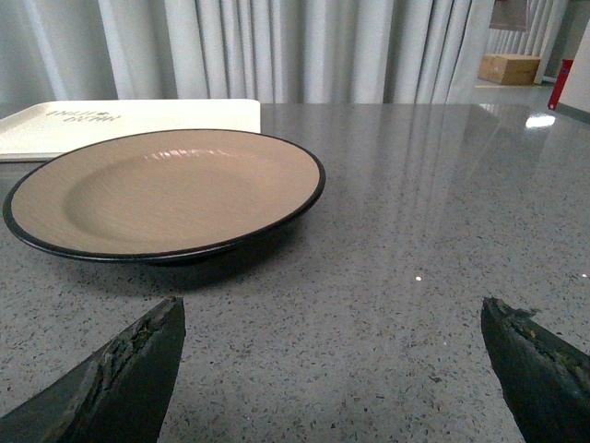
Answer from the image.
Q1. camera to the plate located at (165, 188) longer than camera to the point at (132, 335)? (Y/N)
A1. Y

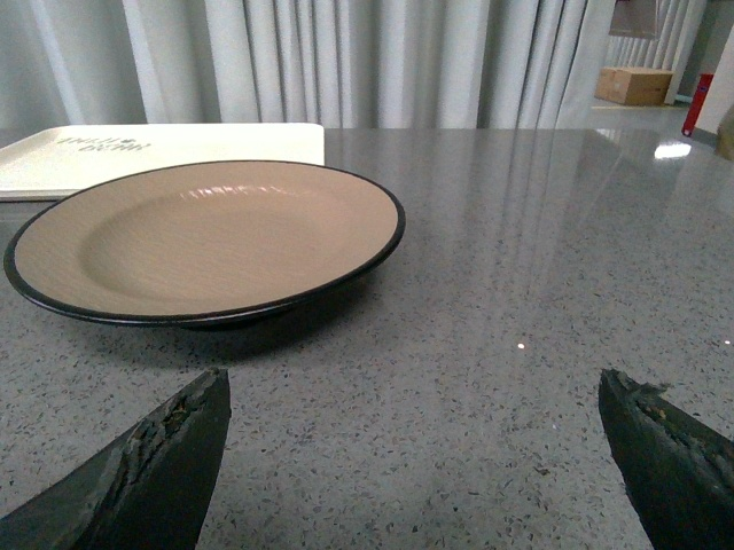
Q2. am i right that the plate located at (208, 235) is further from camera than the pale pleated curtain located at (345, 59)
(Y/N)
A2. N

